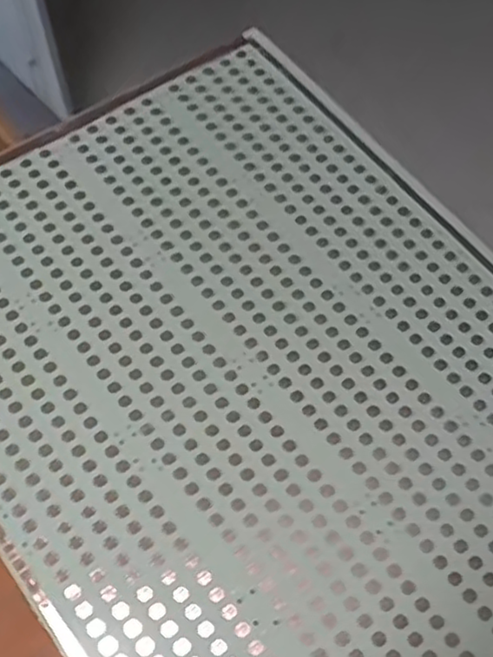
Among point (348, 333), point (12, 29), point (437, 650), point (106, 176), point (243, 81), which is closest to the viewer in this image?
point (437, 650)

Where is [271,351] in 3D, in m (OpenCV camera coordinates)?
(0.013, 0.014, 0.347)

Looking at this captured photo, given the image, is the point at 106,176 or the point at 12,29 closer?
the point at 106,176

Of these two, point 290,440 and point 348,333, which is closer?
point 290,440

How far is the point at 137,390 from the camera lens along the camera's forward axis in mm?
333

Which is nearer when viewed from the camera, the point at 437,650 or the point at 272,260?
the point at 437,650

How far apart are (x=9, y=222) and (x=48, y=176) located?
37mm

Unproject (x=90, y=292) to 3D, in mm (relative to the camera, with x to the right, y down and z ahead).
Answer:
(-82, -16, 366)

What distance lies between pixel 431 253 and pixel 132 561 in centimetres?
23.1

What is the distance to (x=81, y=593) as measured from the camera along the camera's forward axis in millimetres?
273

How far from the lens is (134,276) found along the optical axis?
0.372 meters

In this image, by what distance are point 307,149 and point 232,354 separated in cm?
14.5

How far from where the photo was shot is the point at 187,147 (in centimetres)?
42.4

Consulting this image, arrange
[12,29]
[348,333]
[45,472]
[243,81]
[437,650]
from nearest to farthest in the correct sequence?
[437,650]
[45,472]
[348,333]
[243,81]
[12,29]

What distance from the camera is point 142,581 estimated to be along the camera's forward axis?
276 millimetres

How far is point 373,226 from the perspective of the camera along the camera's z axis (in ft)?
1.293

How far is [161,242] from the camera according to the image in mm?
385

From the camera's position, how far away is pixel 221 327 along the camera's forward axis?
354 mm

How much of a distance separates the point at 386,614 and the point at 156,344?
175mm

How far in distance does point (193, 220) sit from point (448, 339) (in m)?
0.154

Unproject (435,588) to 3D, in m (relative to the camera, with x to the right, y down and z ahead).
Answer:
(0.084, 0.115, 0.277)

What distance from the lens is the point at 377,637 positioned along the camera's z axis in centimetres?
26.3

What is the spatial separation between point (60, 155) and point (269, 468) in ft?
0.745
